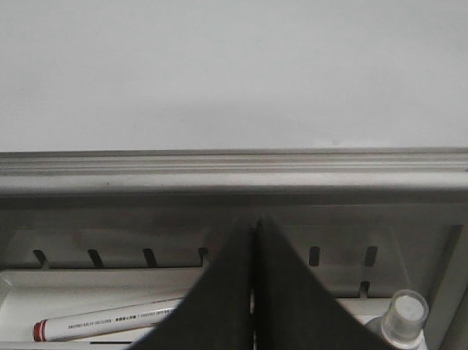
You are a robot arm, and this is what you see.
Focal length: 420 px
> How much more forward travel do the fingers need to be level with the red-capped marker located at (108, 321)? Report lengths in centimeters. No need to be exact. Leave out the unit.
13
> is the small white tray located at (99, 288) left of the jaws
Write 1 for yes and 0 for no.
1
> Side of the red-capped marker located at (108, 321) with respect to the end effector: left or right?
left
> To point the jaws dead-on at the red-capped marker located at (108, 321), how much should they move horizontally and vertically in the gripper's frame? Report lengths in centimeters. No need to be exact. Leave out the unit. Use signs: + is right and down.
(-10, 15)
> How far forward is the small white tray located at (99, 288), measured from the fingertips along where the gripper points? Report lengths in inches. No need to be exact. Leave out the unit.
6
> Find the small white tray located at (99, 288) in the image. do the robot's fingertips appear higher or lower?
higher
